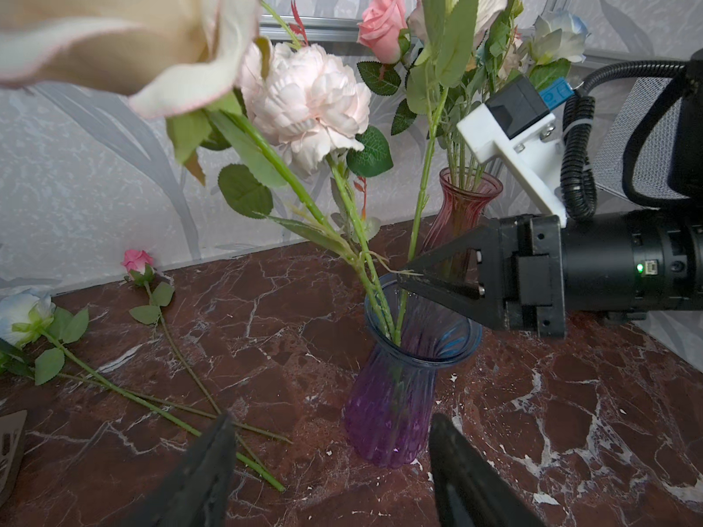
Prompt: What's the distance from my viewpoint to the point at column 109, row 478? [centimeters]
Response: 32.7

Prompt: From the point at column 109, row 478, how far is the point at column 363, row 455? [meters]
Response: 0.301

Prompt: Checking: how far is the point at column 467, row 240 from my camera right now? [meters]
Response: 0.204

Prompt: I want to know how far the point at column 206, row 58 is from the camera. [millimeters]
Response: 66

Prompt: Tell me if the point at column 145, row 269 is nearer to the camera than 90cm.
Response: yes

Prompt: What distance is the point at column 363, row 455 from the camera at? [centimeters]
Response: 37.0

